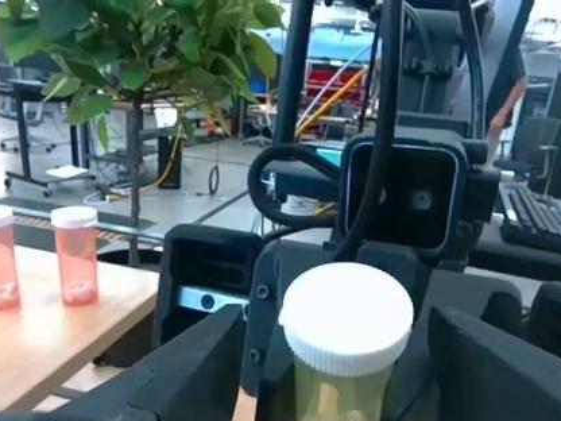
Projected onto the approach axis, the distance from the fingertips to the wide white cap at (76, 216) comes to 17 centimetres.
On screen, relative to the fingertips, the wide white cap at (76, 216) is higher.
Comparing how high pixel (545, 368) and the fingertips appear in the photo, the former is lower.
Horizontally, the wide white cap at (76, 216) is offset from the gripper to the left.
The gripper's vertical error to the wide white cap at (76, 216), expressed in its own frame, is 2 centimetres down.
